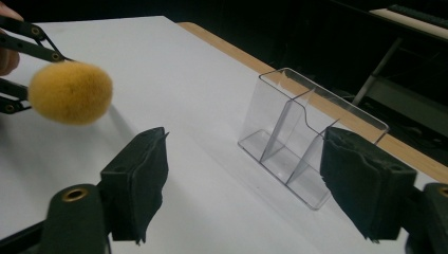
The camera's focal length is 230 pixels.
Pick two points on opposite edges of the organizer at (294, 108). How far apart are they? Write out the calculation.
Physical size: about 11.4 cm
Edge pixels: (266, 169), (332, 93)
Size in the image = sqrt((332 - 266)^2 + (169 - 93)^2) = 101 px
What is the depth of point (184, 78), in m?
0.40
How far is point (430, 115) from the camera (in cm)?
134.1
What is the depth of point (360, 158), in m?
0.07
